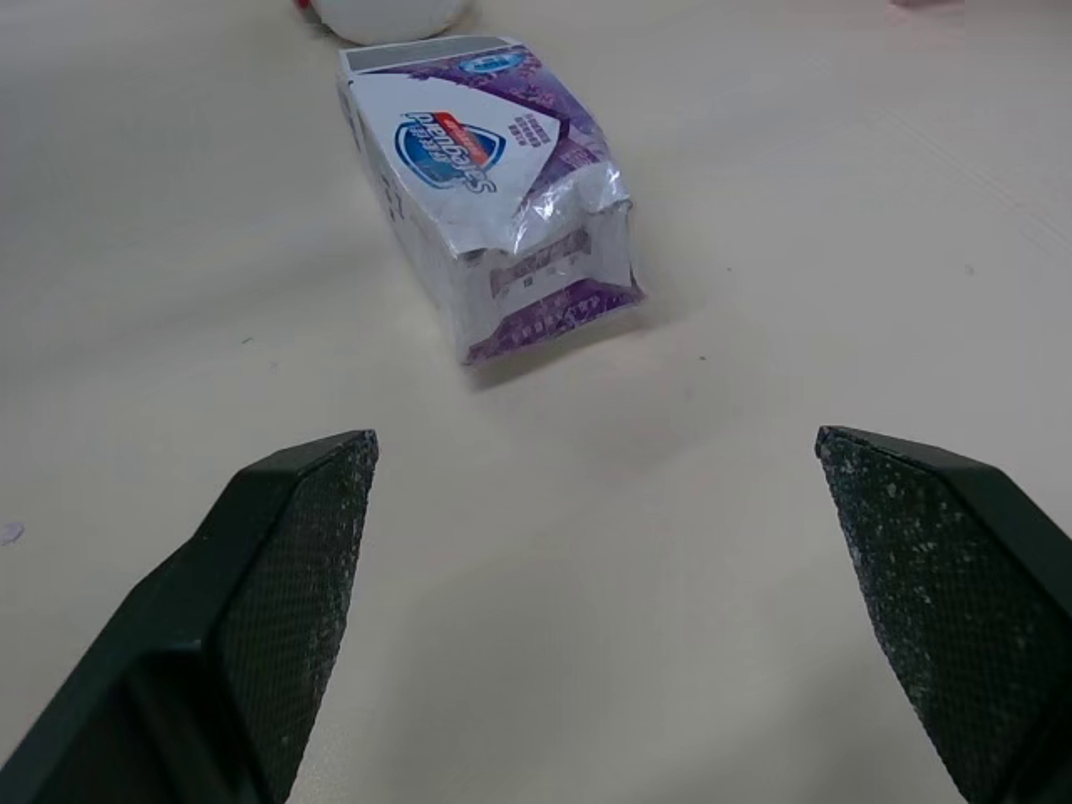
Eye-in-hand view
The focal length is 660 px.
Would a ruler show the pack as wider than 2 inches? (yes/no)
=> yes
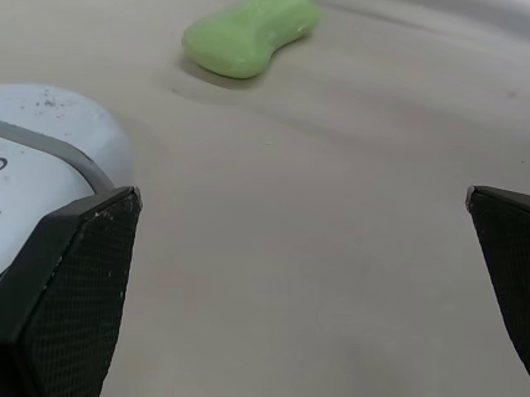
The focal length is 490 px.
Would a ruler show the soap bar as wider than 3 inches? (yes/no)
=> no
